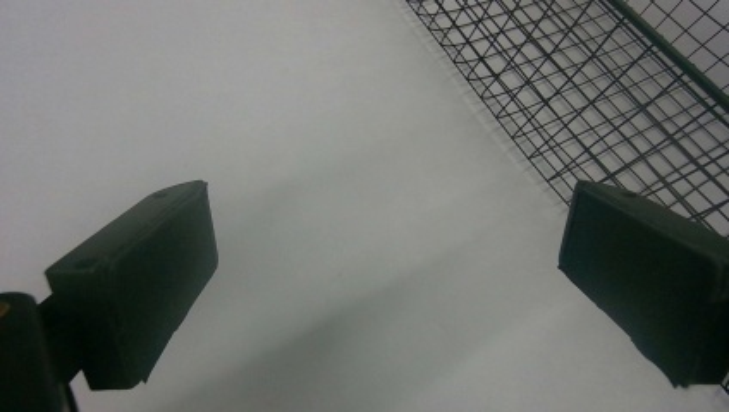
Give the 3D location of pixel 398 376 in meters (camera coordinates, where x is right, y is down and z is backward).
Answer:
(0.012, 0.063, -0.137)

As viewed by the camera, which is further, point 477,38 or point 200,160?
point 477,38

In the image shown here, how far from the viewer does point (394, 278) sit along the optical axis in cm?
15.4

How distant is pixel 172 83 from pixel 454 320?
169 millimetres

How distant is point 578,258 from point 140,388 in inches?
5.45

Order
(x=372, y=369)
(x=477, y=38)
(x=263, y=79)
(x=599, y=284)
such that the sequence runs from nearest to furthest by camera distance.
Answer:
(x=599, y=284), (x=372, y=369), (x=263, y=79), (x=477, y=38)

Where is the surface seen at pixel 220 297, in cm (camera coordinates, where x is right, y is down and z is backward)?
(-5.4, 3.4, -14.0)

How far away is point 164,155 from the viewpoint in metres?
0.162

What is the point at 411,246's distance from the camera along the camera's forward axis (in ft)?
0.529

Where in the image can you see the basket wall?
(602, 95)

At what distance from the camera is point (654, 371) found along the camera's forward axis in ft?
0.503

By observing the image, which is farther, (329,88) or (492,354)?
(329,88)

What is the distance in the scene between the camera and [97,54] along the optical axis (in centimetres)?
18.0

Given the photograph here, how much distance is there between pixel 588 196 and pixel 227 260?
0.408 feet

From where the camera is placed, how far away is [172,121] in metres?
0.170

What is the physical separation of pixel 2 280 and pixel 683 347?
0.638 feet

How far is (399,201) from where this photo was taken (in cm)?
17.0

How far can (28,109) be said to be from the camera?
0.162 metres
